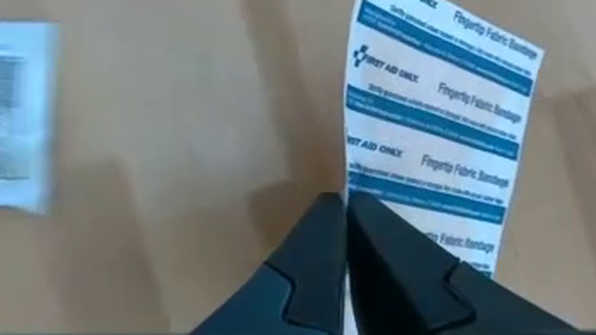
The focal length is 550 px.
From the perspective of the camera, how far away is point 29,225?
15.2 centimetres

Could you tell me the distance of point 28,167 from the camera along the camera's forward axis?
0.493 ft

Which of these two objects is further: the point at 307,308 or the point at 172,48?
the point at 172,48

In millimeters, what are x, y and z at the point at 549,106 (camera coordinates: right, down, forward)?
(65, -16, 143)

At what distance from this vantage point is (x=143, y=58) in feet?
0.484

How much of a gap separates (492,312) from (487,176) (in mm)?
85

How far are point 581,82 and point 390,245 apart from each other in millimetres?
92

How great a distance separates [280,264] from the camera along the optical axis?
76 millimetres

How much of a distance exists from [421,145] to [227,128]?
0.051 meters

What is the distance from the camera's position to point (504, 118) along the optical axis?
142 mm

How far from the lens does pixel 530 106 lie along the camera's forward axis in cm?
14.3

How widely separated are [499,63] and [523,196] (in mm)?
35

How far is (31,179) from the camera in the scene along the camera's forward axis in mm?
150

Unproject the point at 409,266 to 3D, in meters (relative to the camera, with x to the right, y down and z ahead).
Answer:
(0.015, 0.013, 0.075)

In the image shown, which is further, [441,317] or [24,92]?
[24,92]

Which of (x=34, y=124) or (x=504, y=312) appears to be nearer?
(x=504, y=312)

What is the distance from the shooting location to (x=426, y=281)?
70 mm

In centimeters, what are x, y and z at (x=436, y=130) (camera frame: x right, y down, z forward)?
(3.4, -0.9, 13.7)

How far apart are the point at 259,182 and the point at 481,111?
6.0cm

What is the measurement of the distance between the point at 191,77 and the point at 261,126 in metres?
0.023

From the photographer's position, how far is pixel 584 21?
14.1 centimetres
